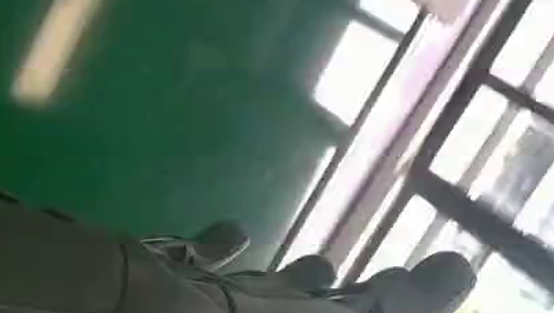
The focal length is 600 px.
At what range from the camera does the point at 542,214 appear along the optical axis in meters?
1.952

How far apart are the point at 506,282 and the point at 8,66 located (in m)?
1.953

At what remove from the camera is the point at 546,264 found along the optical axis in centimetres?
193.7

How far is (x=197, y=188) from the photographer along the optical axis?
510mm

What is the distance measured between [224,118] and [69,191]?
13.7cm

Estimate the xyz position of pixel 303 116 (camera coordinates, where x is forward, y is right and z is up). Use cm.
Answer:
(57.9, 2.6, 4.0)

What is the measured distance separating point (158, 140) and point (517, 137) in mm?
1815

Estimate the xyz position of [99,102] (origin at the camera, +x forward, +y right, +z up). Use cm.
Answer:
(37.3, -10.9, 3.4)

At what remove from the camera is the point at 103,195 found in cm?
42.6

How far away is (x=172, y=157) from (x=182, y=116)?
0.126ft

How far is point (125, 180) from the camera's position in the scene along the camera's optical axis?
0.434 meters

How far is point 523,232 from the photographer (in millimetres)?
1981

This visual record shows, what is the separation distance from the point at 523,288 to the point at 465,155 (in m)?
0.483

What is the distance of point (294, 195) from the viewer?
0.680 m

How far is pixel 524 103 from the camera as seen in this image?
1982mm

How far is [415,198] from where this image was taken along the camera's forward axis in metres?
2.152

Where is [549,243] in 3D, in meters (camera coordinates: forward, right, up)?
(1.943, 0.907, -0.291)

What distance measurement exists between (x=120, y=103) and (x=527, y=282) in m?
1.870
